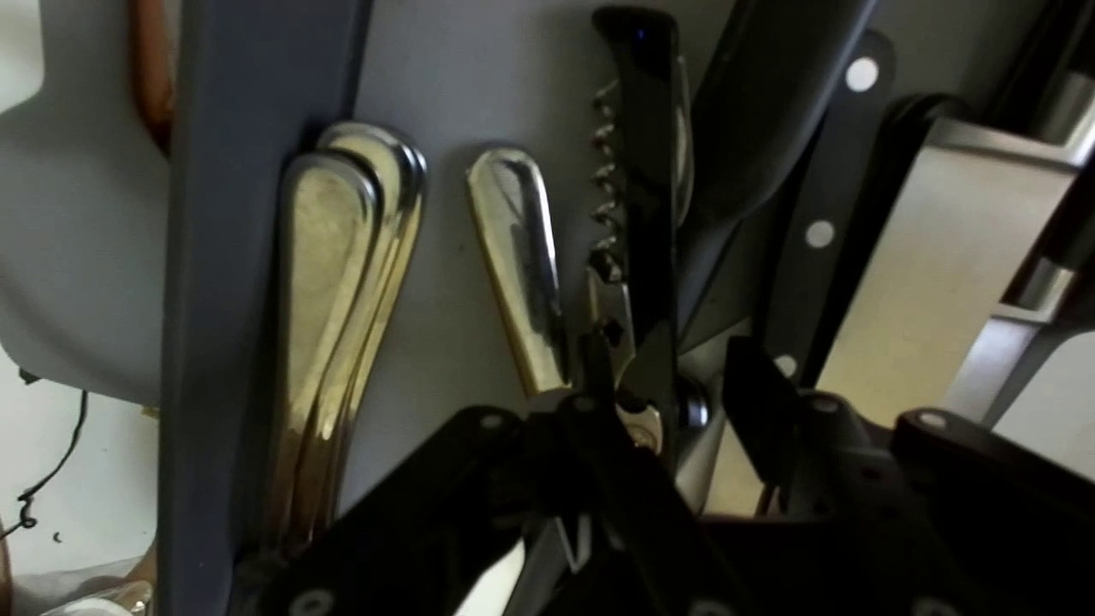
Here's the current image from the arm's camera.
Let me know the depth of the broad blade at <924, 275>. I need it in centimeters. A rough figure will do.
approx. 16 centimeters
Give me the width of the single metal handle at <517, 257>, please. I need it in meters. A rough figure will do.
approx. 0.02 meters
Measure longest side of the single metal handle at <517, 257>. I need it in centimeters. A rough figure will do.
approx. 7 centimeters
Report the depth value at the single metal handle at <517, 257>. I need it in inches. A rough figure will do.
approx. 7 inches
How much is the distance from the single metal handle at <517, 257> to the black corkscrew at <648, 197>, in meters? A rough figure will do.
approx. 0.04 meters
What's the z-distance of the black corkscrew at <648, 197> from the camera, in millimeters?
approx. 153 millimeters
